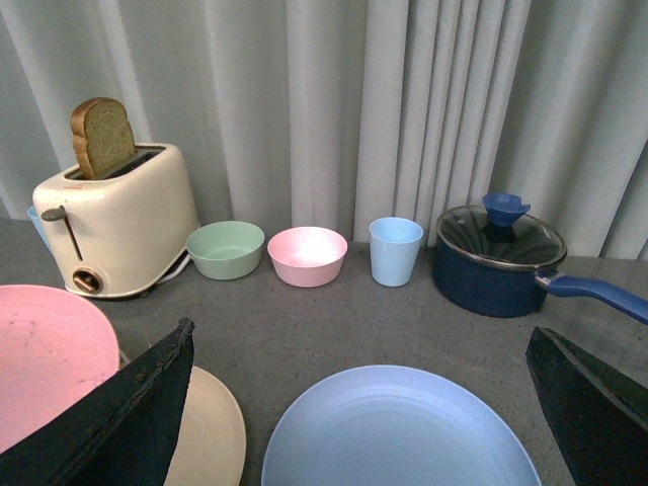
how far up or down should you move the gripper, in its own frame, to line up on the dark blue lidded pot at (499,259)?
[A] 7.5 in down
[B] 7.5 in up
A
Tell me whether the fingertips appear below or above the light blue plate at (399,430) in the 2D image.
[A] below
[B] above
B
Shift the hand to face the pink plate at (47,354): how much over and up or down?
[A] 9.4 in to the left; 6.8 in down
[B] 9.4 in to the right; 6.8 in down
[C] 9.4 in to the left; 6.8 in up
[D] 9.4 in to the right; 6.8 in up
A
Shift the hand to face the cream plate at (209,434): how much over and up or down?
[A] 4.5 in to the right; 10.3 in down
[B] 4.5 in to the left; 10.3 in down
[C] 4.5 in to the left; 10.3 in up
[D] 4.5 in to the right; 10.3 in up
B
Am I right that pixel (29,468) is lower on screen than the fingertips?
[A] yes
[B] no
A
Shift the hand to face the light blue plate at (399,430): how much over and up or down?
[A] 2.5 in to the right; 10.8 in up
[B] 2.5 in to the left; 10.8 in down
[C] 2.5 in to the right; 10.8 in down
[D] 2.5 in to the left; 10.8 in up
C
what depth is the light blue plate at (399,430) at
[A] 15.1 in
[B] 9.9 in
A
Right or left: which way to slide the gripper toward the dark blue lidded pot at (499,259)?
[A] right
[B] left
A
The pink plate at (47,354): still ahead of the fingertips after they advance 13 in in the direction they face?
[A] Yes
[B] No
B
